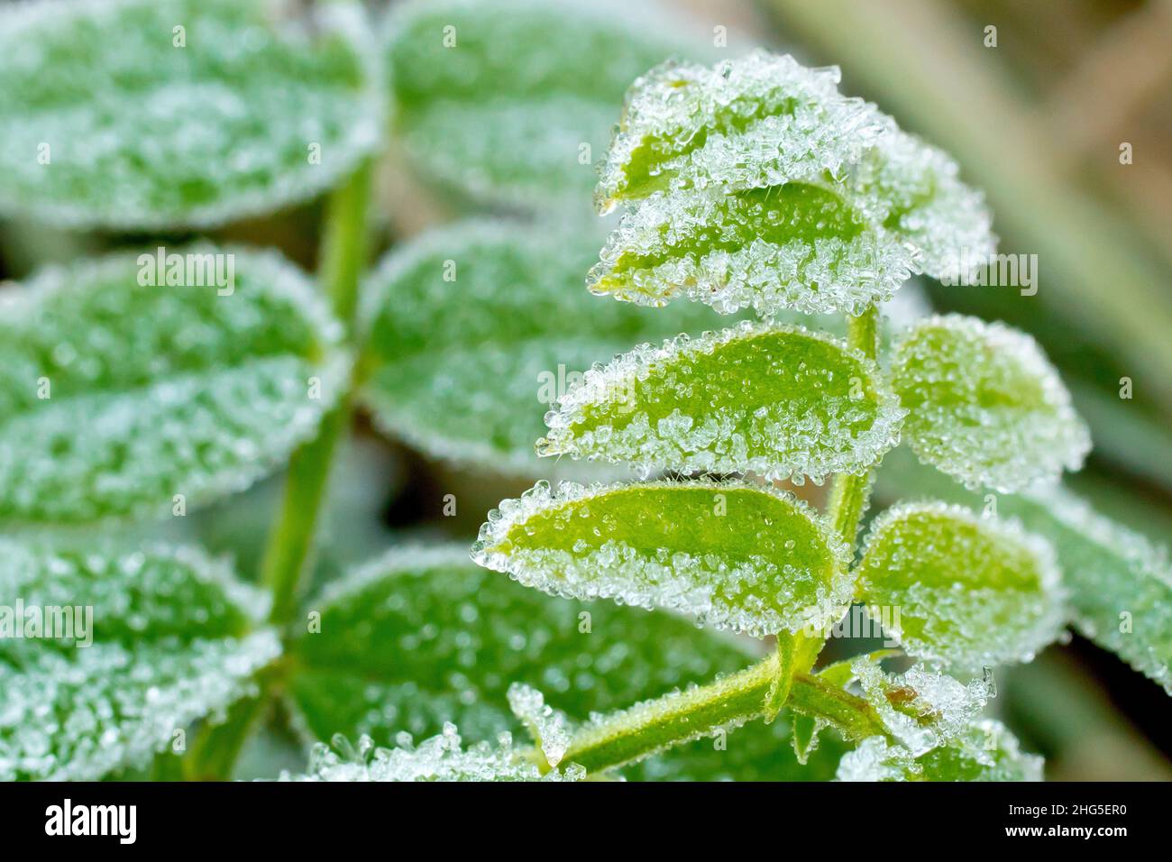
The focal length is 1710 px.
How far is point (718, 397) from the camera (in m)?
0.047
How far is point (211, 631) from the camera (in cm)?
6.6
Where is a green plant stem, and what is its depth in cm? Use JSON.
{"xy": [297, 481], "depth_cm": 7.2}
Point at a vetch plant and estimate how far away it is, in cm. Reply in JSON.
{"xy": [796, 417], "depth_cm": 4.7}
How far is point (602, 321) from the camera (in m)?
0.076
